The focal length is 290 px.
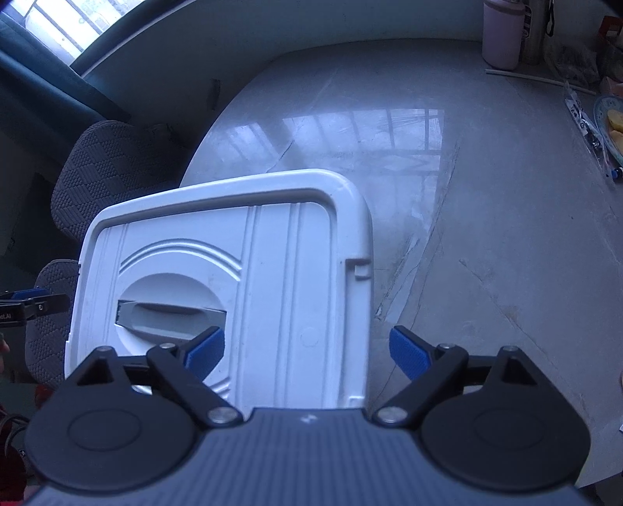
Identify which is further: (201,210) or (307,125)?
(307,125)

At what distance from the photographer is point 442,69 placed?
437 millimetres

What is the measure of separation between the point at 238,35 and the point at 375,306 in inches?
27.93

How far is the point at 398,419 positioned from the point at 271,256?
173 mm

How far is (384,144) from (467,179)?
13.9 cm

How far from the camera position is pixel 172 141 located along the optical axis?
0.857m

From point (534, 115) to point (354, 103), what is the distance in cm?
34.1

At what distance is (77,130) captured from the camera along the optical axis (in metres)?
0.691

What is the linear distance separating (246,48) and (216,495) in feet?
2.713

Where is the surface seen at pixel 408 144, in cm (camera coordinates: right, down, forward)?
(15.4, -18.5, 40.6)

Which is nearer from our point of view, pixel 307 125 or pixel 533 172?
pixel 533 172

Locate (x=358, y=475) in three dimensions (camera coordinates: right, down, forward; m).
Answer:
(0.009, 0.037, 0.041)

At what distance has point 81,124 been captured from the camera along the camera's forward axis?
68.1cm

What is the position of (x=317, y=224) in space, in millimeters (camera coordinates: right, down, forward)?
(6, -29, 212)

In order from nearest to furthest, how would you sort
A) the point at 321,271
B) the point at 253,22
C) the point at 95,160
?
the point at 321,271 < the point at 253,22 < the point at 95,160

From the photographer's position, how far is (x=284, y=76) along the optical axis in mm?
562

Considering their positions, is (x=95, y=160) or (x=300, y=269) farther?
(x=95, y=160)

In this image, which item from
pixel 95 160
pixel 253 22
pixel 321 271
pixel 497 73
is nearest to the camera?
pixel 321 271

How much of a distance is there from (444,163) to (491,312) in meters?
0.223

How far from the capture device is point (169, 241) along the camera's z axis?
9.95 inches

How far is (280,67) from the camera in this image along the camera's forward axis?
0.582 meters

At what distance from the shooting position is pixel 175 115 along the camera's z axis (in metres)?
0.844

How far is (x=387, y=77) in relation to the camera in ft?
1.539
